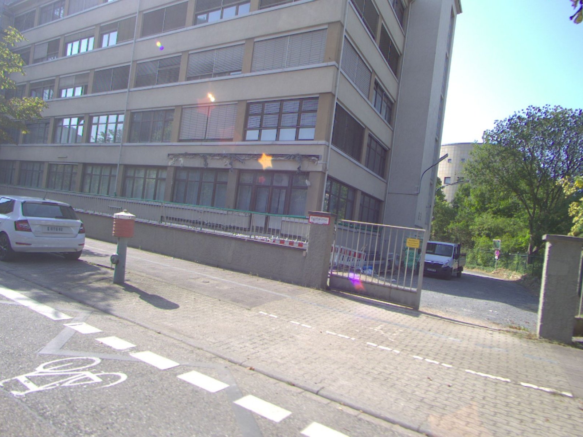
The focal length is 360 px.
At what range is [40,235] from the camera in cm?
832

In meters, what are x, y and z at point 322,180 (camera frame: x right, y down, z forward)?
(1.71, -2.01, 19.85)

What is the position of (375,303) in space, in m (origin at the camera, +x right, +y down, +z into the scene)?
(1.98, 1.94, 8.46)

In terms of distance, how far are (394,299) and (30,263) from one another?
8608 millimetres

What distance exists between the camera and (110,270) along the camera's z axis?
8.72 metres

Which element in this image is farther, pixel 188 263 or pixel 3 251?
pixel 188 263

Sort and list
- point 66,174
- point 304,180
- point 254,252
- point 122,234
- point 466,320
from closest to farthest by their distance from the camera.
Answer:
point 122,234, point 466,320, point 254,252, point 304,180, point 66,174

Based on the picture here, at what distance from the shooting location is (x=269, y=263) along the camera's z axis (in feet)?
32.7

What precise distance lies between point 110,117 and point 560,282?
1305 inches

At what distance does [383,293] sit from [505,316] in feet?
11.3

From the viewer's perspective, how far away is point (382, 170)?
29872 mm

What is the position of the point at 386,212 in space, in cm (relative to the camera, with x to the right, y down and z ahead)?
(786, -49, 2955)

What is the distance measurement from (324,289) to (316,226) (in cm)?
157

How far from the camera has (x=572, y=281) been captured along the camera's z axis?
6.49 m

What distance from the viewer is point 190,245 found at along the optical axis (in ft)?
37.9

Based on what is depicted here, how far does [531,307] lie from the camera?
13671 mm

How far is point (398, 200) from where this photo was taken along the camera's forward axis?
29180 mm

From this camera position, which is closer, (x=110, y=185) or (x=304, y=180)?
(x=304, y=180)

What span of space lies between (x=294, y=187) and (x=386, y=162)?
1226cm

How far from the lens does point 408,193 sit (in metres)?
28.8

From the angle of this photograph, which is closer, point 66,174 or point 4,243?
point 4,243

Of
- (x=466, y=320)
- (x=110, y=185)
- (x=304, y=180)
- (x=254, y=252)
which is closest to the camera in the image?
(x=466, y=320)

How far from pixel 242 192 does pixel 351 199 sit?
7475mm
